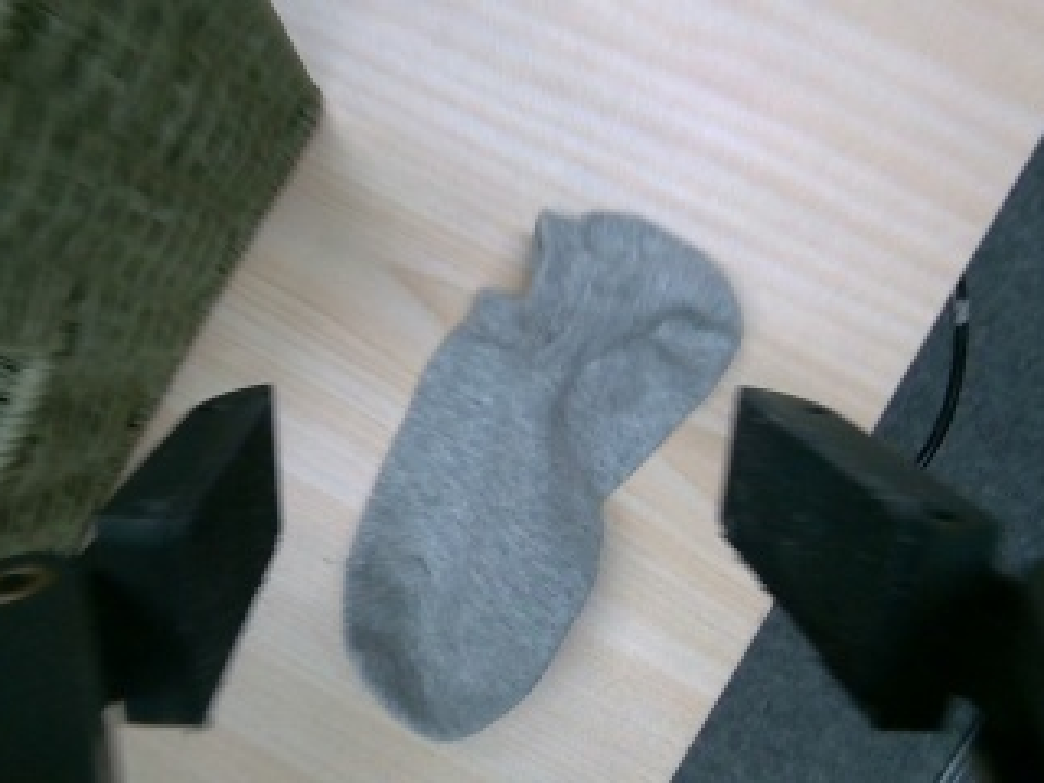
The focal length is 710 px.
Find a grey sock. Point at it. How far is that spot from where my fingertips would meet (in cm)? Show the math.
Where the fingertips would meet: at (495, 432), depth ≈ 11.2 cm
Grey sock: at (575, 367), depth ≈ 20.4 cm
Ahead = object depth − fingertip depth = 20.4 − 11.2 = 9.2 cm
Right of the fingertips ≈ 3.0 cm
Down from the fingertips ≈ -1.3 cm
Straight-line distance = √(ahead² + right² + down²) = √(9.2² + 3.0² + (-1.3)²) = 9.8 cm
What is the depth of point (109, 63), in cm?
11.7
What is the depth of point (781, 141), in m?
0.202
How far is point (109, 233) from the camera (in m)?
0.143
